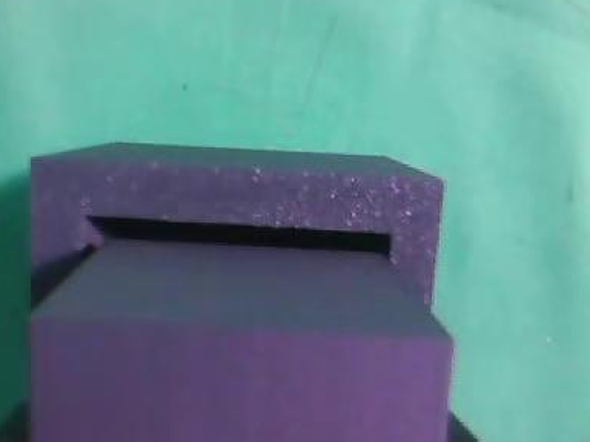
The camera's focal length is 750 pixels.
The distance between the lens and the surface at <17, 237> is 231 millimetres.
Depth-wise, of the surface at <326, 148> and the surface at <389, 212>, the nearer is the surface at <389, 212>.
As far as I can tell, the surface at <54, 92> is 225 millimetres from the camera.
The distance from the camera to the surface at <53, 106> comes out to 225 millimetres.
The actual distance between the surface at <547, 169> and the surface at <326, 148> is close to 66 millimetres.
